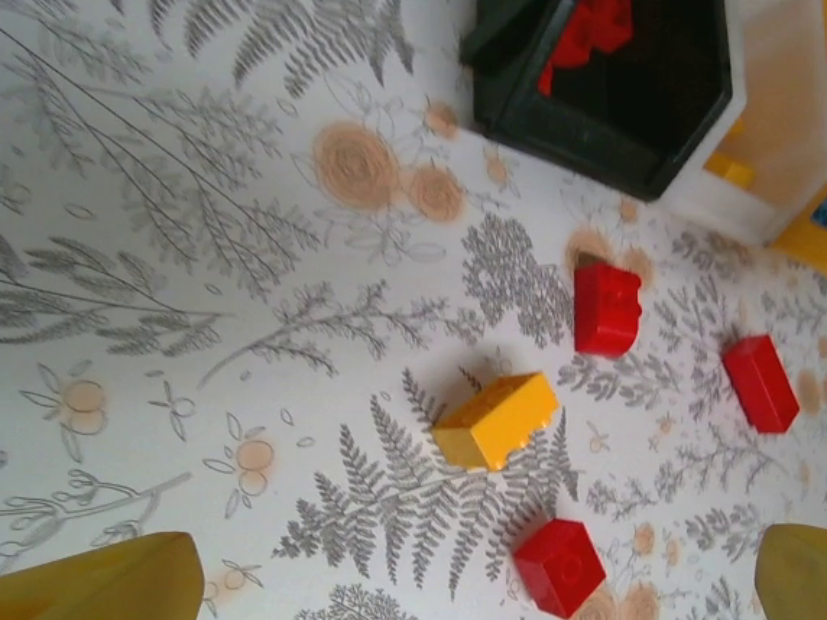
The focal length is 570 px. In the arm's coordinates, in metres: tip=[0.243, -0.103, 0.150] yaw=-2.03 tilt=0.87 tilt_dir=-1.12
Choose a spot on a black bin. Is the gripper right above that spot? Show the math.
Black bin: pixel (622, 87)
Spot straight below the gripper: (255, 504)
Offset right in the image ≈ 0.196 m
Offset up in the image ≈ 0.234 m
Image right, in the arm's axes = (cos(yaw), sin(yaw)) = (cos(-2.03), sin(-2.03)) = (-0.443, -0.896)
Image up, in the arm's axes = (-sin(yaw), cos(yaw)) = (0.896, -0.443)
Move = offset right * image right + offset up * image up = 0.196 * (-0.443, -0.896) + 0.234 * (0.896, -0.443) = (0.123, -0.279) m
Target = tip + move = (0.243, -0.103) + (0.123, -0.279) = (0.366, -0.382) m
Distance to move = sqrt(0.123^2 + (-0.279)^2) = 0.305 m
Lined up (within 0.02 m)? 0.305 >= 0.02, so no
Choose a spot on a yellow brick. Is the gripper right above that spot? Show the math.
Yellow brick: pixel (495, 419)
Spot straight below the gripper: (255, 504)
Offset right in the image ≈ 0.086 m
Offset up in the image ≈ 0.030 m
Image right, in the arm's axes = (cos(yaw), sin(yaw)) = (cos(-2.03), sin(-2.03)) = (-0.443, -0.896)
Image up, in the arm's axes = (-sin(yaw), cos(yaw)) = (0.896, -0.443)
Move = offset right * image right + offset up * image up = 0.086 * (-0.443, -0.896) + 0.030 * (0.896, -0.443) = (-0.011, -0.090) m
Target = tip + move = (0.243, -0.103) + (-0.011, -0.090) = (0.232, -0.193) m
Distance to move = sqrt((-0.011)^2 + (-0.090)^2) = 0.091 m
Lined up (within 0.02 m)? 0.091 >= 0.02, so no
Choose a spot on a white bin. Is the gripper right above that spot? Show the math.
White bin: pixel (766, 188)
Spot straight below the gripper: (255, 504)
Offset right in the image ≈ 0.317 m
Offset up in the image ≈ 0.192 m
Image right, in the arm's axes = (cos(yaw), sin(yaw)) = (cos(-2.03), sin(-2.03)) = (-0.443, -0.896)
Image up, in the arm's axes = (-sin(yaw), cos(yaw)) = (0.896, -0.443)
Move = offset right * image right + offset up * image up = 0.317 * (-0.443, -0.896) + 0.192 * (0.896, -0.443) = (0.032, -0.369) m
Target = tip + move = (0.243, -0.103) + (0.032, -0.369) = (0.275, -0.472) m
Distance to move = sqrt(0.032^2 + (-0.369)^2) = 0.370 m
Lined up (within 0.02 m)? 0.370 >= 0.02, so no
